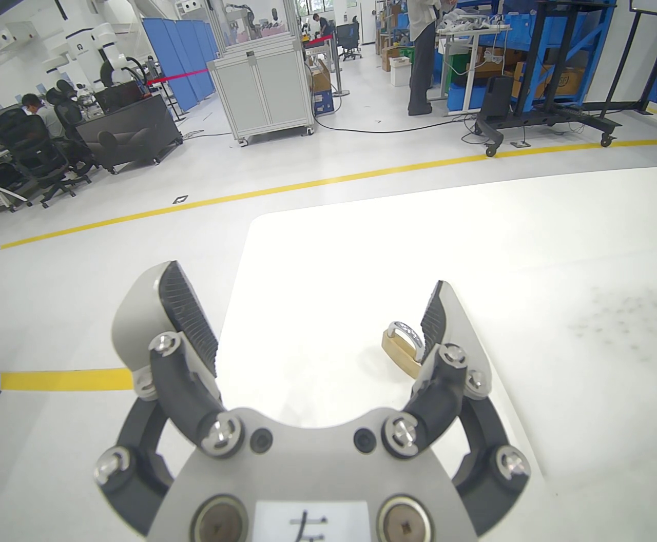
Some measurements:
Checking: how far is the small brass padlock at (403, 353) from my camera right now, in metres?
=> 0.23 m
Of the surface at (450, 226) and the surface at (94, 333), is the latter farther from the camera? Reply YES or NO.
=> YES
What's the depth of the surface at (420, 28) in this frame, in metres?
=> 2.06 m
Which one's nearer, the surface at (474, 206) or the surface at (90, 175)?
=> the surface at (474, 206)
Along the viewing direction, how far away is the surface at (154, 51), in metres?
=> 5.14 m
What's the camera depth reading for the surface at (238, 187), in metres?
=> 2.25 m
